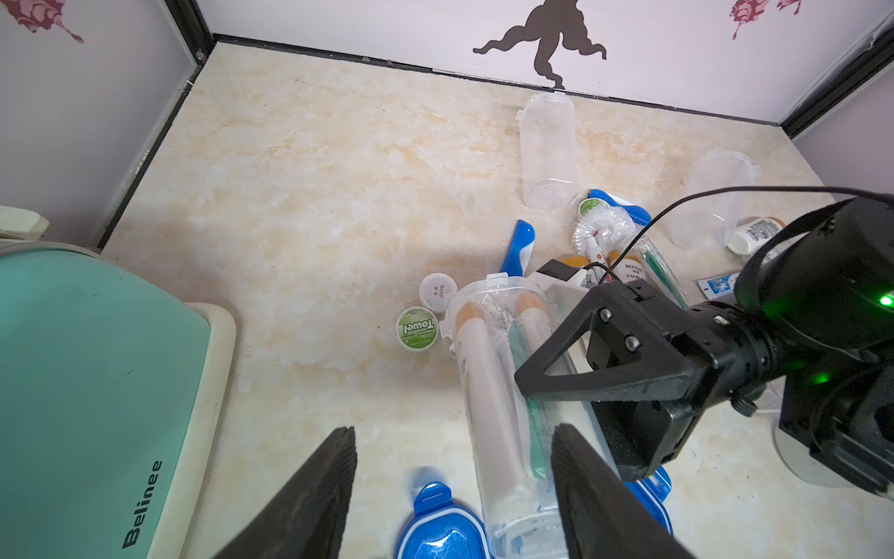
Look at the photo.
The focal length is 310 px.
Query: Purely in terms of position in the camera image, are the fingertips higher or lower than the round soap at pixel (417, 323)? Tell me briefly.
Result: The fingertips are lower in the camera image.
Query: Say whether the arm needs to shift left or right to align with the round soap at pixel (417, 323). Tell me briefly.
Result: Easy: left.
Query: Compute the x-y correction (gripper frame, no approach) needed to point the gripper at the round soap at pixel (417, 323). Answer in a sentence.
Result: It's 3.7 cm left and 11.8 cm down in the gripper's frame.
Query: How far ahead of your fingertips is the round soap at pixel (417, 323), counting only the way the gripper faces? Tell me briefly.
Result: About 22.0 cm along the axis.
